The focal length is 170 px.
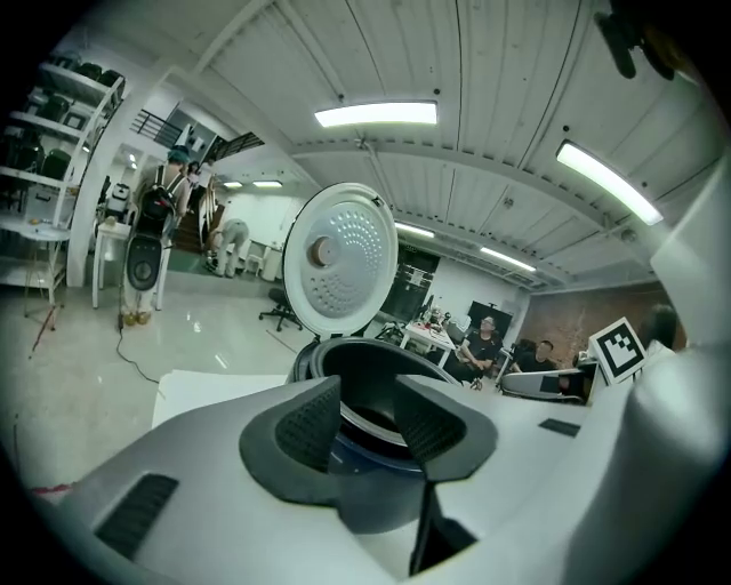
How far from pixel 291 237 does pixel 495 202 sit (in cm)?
305.7

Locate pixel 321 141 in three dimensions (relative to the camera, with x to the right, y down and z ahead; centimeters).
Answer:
(-70.4, -237.8, 216.3)

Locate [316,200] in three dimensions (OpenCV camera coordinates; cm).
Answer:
(-6.4, -11.8, 20.4)

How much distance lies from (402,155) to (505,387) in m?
2.459

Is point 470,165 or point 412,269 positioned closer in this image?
point 470,165

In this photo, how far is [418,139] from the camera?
5.321 feet

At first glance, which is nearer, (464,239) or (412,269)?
(464,239)

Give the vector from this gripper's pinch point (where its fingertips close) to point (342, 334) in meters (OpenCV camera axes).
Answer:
(-0.053, 0.025, 0.206)

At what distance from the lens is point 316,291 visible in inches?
10.33

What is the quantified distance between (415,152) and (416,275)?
3.305 metres

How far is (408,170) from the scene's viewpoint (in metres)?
2.311

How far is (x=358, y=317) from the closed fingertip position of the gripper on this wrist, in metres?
0.249

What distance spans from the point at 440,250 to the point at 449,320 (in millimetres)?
1928

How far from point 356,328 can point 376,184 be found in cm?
340.2

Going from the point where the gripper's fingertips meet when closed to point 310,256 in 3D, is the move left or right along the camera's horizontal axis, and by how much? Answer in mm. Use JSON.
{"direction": "left", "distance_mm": 87}

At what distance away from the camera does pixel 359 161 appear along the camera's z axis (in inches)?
95.98

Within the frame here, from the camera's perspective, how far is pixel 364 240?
12.44 inches

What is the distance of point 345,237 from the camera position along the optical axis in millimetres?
276

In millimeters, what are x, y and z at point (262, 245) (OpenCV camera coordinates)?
(-2402, -1087, 3570)

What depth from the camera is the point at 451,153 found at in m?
1.567

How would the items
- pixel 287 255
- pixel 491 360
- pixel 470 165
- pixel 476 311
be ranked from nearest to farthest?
1. pixel 287 255
2. pixel 470 165
3. pixel 491 360
4. pixel 476 311

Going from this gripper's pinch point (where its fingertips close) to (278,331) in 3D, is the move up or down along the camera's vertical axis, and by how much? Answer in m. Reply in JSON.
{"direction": "down", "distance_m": 0.482}

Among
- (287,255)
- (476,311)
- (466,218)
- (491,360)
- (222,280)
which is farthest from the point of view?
(476,311)

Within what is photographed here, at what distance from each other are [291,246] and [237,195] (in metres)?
6.292

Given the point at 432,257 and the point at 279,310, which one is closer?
the point at 279,310

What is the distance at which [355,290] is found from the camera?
338 millimetres

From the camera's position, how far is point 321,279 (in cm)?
26.3
